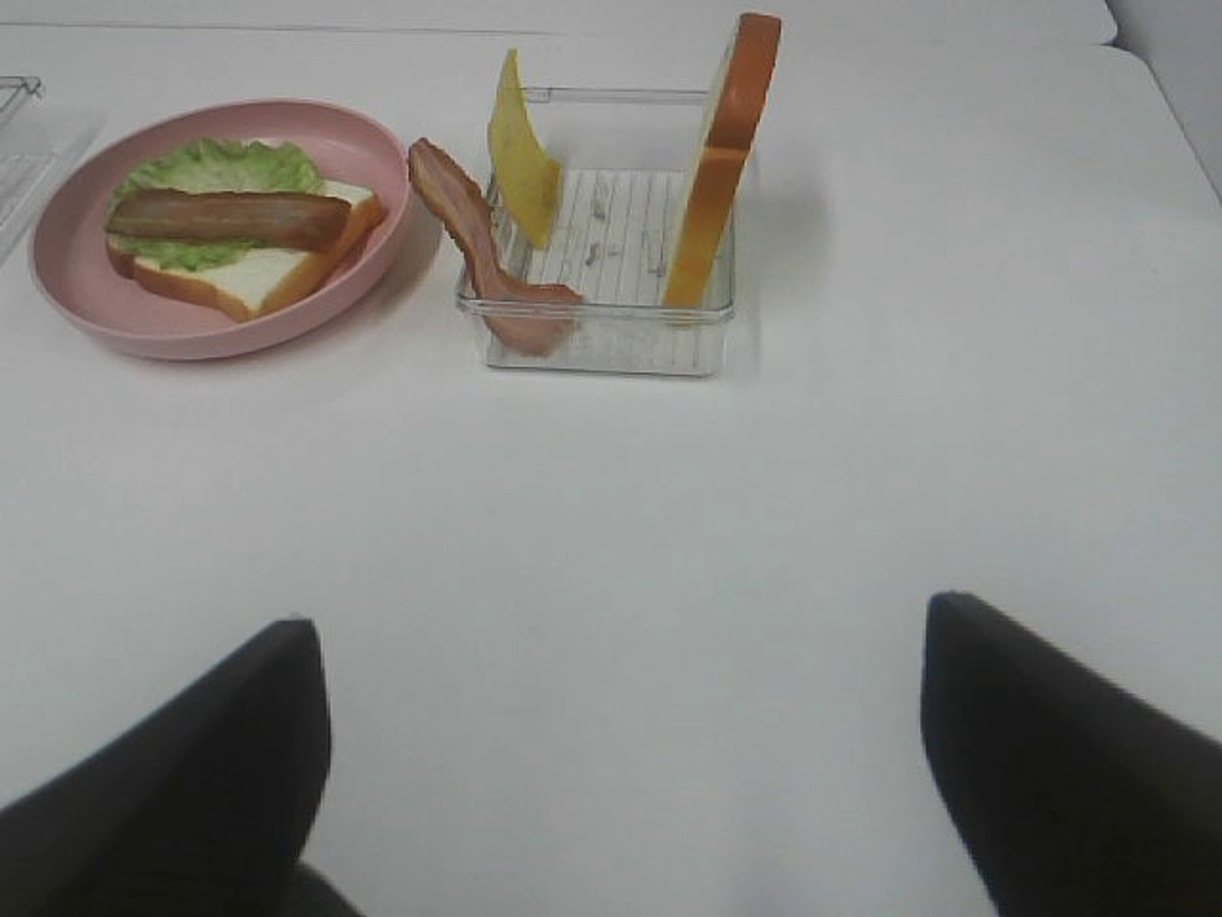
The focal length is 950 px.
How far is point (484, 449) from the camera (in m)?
0.451
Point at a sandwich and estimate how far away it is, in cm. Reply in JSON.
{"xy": [235, 228], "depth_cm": 51.2}
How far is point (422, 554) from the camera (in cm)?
41.4
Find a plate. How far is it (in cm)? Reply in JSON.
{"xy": [134, 319], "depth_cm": 50.8}
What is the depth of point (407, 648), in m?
0.386
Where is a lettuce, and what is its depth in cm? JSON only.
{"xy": [205, 163], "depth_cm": 56.1}
